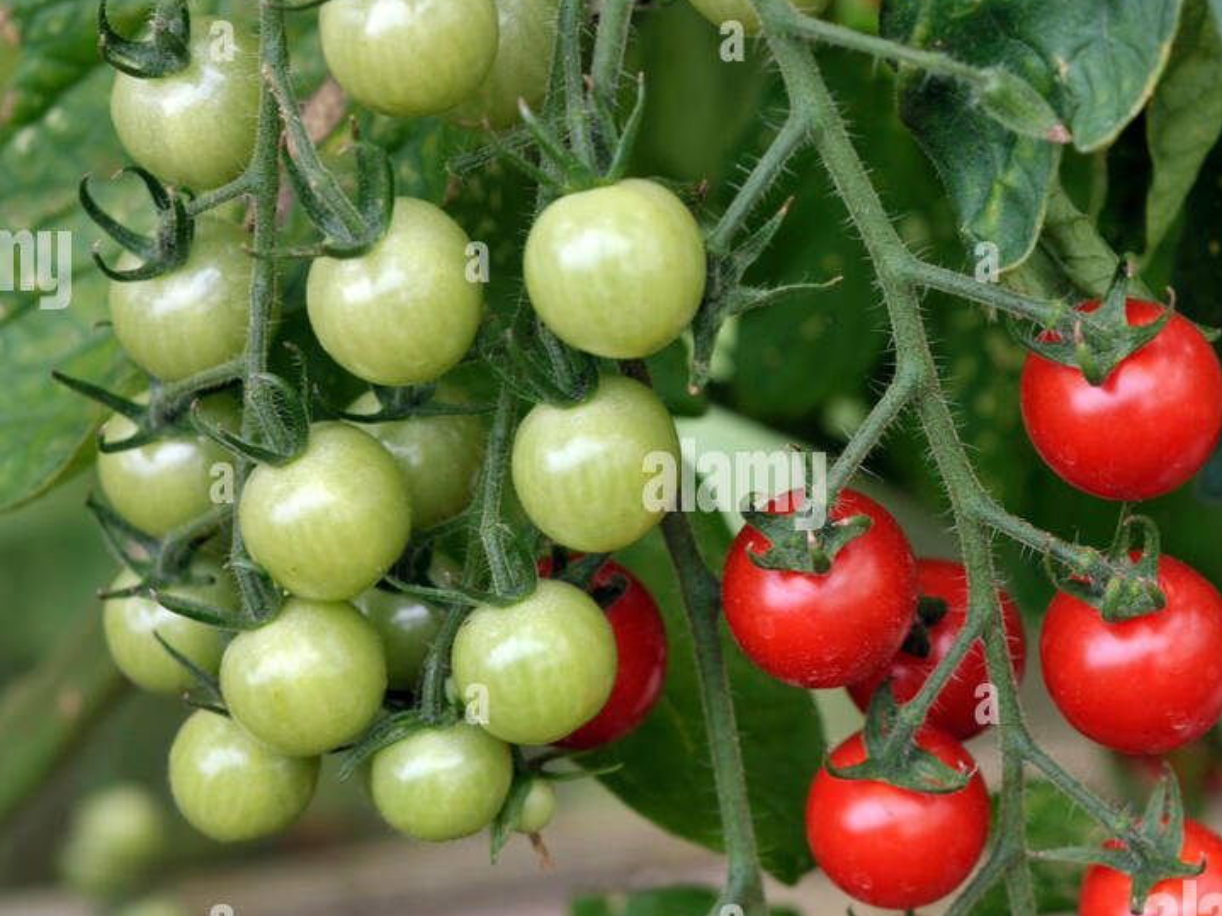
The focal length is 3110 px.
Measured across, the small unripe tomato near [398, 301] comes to 1.0 inches.
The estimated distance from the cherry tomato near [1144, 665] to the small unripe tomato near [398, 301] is 4.7 inches.
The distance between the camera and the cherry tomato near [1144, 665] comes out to 17.5 inches.
